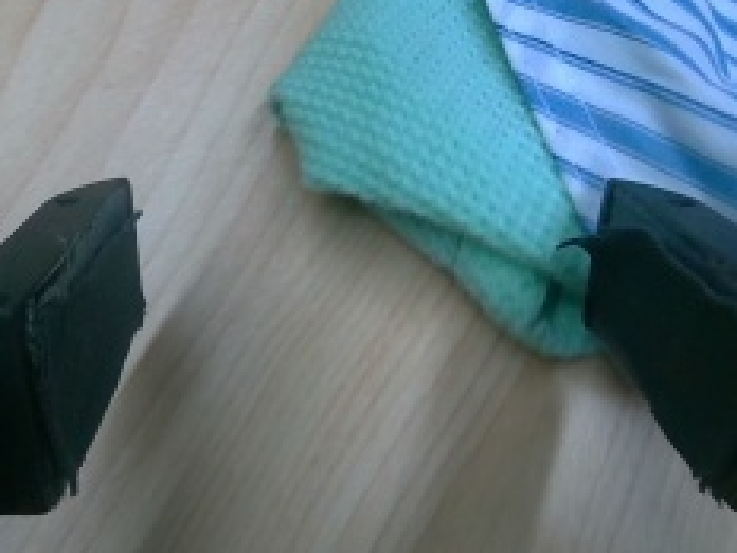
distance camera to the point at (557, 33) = 10.2 cm.
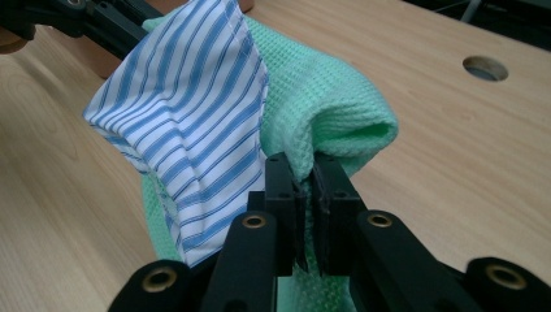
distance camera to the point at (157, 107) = 12.2 cm.
